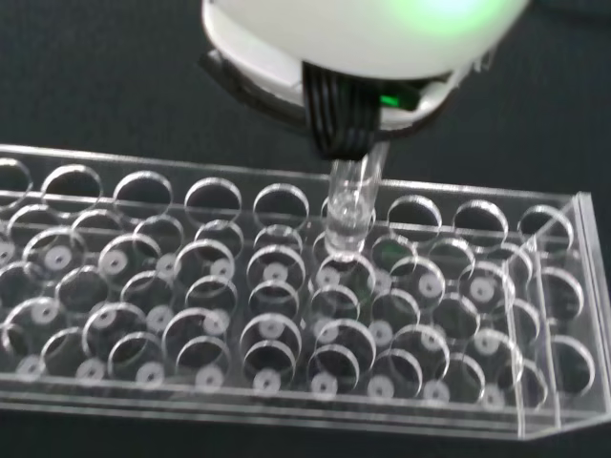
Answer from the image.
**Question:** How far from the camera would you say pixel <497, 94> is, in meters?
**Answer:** 0.334 m, roughly.

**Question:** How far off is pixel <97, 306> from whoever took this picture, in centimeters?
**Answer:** About 25.8 cm from the camera.

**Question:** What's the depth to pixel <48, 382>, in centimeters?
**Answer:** It's roughly 24.3 cm from the lens.

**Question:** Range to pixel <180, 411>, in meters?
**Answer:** Pixel <180, 411> sits about 0.244 m away.

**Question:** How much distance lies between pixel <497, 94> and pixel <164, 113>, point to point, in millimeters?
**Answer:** About 186 mm apart.

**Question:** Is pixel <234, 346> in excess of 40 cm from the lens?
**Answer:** Nope

